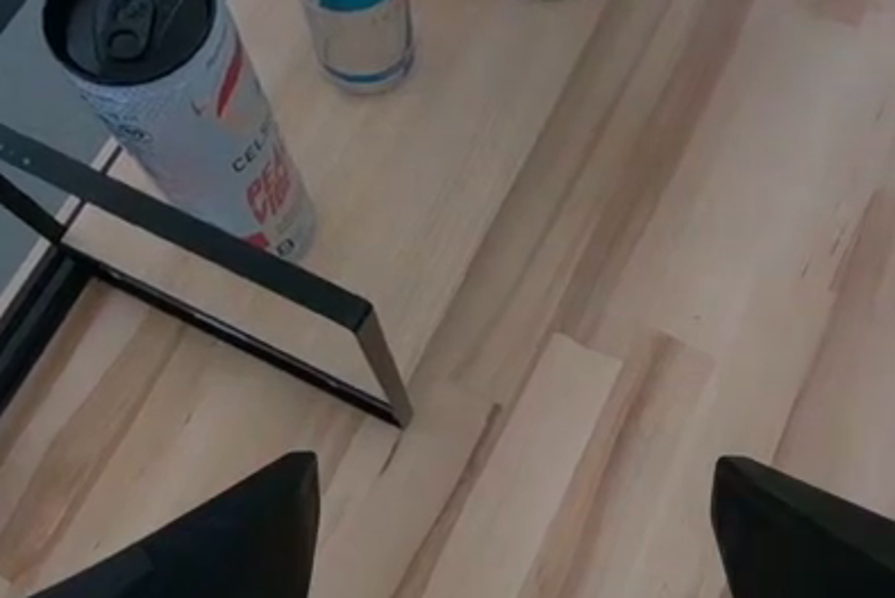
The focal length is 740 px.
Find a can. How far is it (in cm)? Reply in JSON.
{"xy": [141, 39], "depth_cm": 22.8}
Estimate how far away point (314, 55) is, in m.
0.41
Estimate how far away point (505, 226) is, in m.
0.43
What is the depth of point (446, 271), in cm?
37.4
